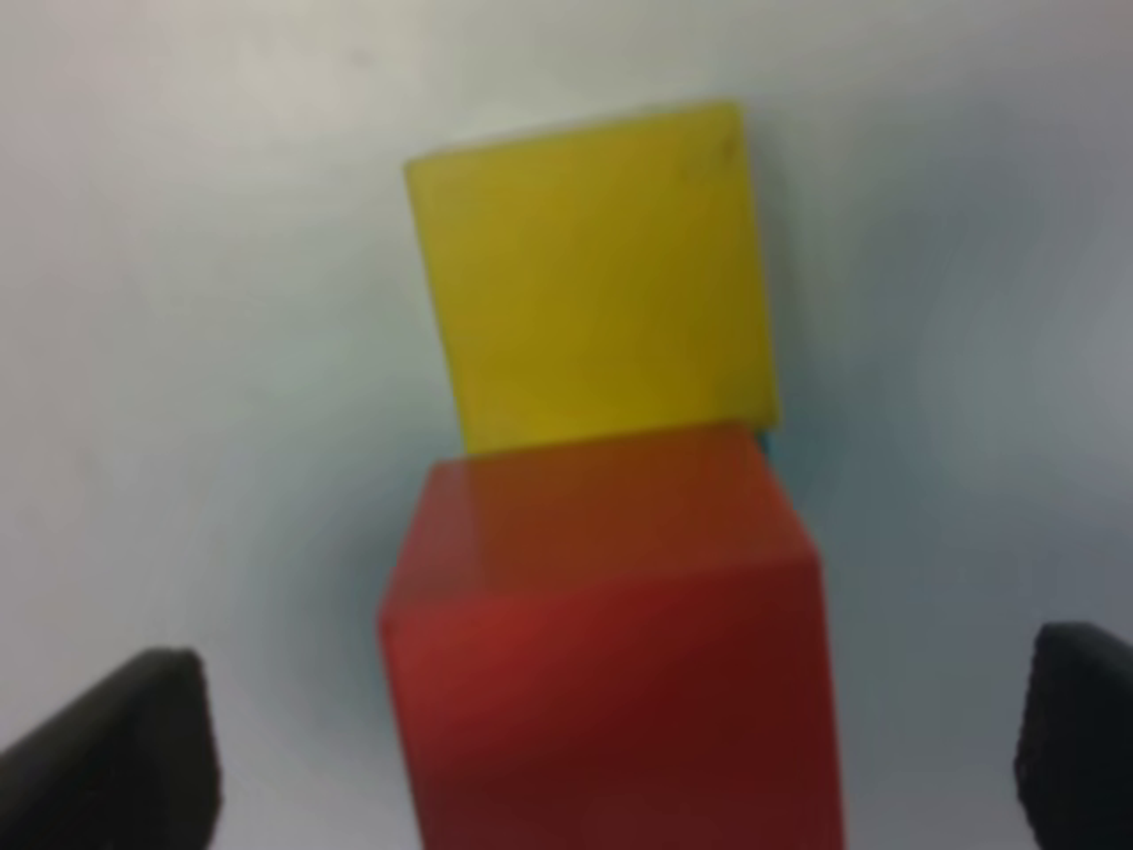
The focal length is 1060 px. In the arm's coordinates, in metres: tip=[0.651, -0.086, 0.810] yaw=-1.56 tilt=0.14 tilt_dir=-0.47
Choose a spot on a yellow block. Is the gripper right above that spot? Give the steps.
Yellow block: at (593, 275)
Where the gripper would land: (604, 705)
Gap right in the picture ≈ 0.000 m
Gap up in the picture ≈ 0.045 m
Picture right, in the arm's axes = (cos(yaw), sin(yaw)) = (cos(-1.56), sin(-1.56)) = (0.011, -1.000)
Picture up, in the arm's axes = (-sin(yaw), cos(yaw)) = (1.000, 0.011)
Move = gap right × picture right + gap up × picture up = 0.000 × (0.011, -1.000) + 0.045 × (1.000, 0.011) = (0.045, 0.000) m
Target = tip + move = (0.651, -0.086) + (0.045, 0.000) = (0.696, -0.086) m
Length of the move = √(0.045² + 0.000²) = 0.045 m
Lined up (within 0.02 m)? 0.045 ≥ 0.02, so no
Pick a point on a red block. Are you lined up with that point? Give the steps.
Red block: at (611, 638)
Where the gripper would land: (604, 705)
Gap right in the picture ≈ -0.002 m
Gap up in the picture ≈ 0.016 m
Picture right, in the arm's axes = (cos(yaw), sin(yaw)) = (cos(-1.56), sin(-1.56)) = (0.011, -1.000)
Picture up, in the arm's axes = (-sin(yaw), cos(yaw)) = (1.000, 0.011)
Move = gap right × picture right + gap up × picture up = -0.002 × (0.011, -1.000) + 0.016 × (1.000, 0.011) = (0.016, 0.002) m
Target = tip + move = (0.651, -0.086) + (0.016, 0.002) = (0.667, -0.084) m
Length of the move = √(0.016² + 0.002²) = 0.016 m
Lined up (within 0.02 m)? 0.016 < 0.02, so yes
